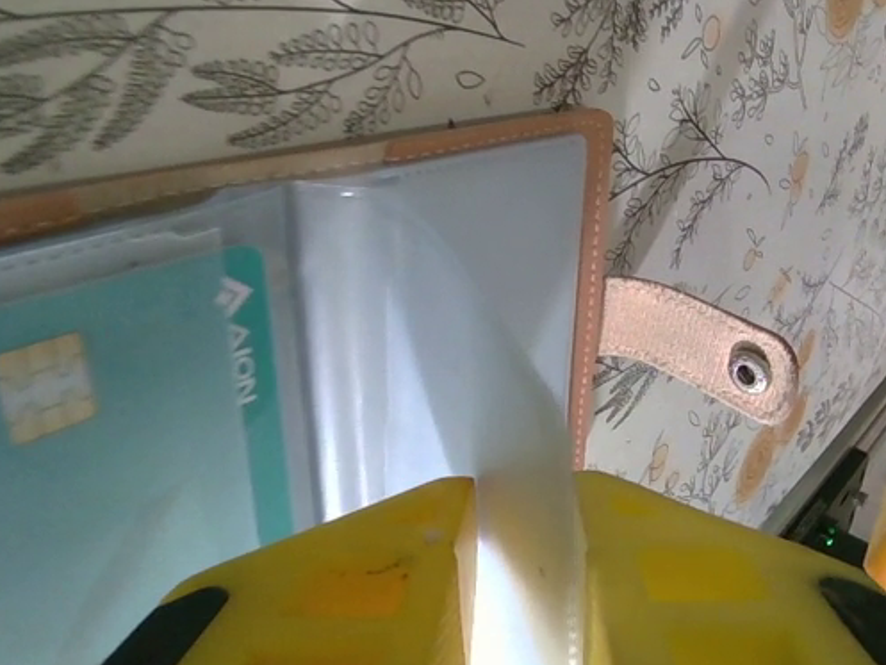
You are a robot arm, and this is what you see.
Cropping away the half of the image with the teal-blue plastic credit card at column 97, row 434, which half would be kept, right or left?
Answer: Right
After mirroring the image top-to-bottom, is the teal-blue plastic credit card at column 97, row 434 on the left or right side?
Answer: Left
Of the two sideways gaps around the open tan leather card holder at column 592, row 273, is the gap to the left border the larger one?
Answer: Yes
